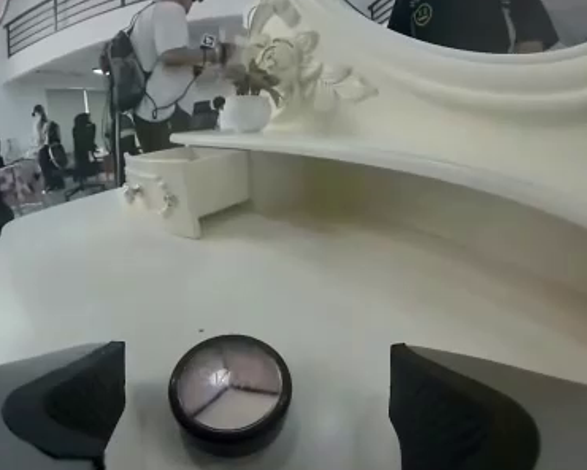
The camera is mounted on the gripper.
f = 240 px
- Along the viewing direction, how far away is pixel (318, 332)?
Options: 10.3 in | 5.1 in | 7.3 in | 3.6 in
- 5.1 in
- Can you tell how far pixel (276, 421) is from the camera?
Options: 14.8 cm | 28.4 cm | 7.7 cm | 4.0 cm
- 7.7 cm
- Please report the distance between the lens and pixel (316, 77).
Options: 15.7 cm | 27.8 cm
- 27.8 cm
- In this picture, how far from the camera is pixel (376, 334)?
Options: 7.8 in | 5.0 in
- 5.0 in
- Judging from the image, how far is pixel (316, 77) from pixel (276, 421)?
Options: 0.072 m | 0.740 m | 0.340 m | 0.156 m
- 0.340 m
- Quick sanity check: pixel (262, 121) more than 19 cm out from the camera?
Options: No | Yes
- Yes
